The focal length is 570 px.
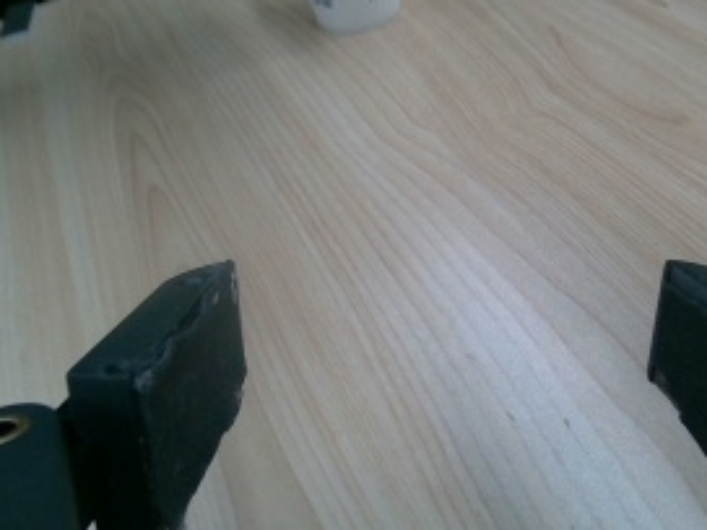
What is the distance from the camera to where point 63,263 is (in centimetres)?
26.9

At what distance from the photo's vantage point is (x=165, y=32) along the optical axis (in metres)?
0.379

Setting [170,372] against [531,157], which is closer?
[170,372]

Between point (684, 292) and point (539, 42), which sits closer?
point (684, 292)

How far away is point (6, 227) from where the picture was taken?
0.293 metres

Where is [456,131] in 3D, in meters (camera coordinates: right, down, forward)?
(0.049, -0.064, 0.266)

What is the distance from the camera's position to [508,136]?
0.256 metres

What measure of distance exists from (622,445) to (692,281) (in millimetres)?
104

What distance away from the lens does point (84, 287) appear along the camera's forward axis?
0.257 meters

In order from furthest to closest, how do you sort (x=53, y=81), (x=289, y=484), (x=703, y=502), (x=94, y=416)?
(x=53, y=81)
(x=289, y=484)
(x=703, y=502)
(x=94, y=416)

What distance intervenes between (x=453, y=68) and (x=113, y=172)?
185mm

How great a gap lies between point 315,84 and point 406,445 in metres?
0.207

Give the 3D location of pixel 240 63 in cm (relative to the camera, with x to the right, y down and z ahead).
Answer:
(-6.6, -11.9, 33.9)

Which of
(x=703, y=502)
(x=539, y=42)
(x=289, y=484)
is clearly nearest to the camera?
(x=703, y=502)

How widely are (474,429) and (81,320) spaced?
0.169 m

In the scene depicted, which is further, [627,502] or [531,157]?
[531,157]

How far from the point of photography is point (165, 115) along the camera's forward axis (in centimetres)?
32.3

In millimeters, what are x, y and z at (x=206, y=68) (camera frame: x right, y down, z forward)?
(-86, -116, 342)

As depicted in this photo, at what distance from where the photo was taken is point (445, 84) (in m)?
0.288

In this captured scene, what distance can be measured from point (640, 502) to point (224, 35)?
0.339 m

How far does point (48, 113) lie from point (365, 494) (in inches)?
11.78

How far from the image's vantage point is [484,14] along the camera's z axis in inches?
12.57

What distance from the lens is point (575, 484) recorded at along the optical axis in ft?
0.535
